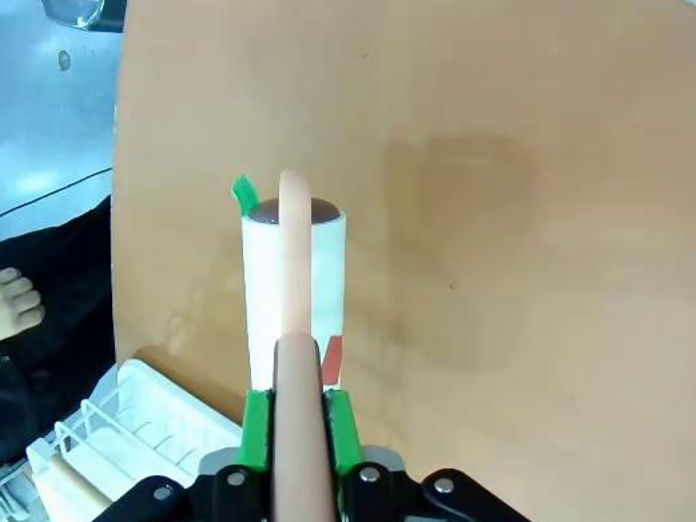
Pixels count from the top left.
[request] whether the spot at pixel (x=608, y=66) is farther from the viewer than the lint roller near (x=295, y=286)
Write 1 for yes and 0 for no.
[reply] 1
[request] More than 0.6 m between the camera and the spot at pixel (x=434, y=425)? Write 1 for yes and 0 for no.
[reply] 0
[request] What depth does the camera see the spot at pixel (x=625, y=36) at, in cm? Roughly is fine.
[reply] 19
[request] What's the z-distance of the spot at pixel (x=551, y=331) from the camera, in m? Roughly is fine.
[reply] 0.27
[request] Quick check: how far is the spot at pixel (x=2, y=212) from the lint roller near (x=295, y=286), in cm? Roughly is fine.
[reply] 205
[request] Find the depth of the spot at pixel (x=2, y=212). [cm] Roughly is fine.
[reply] 164
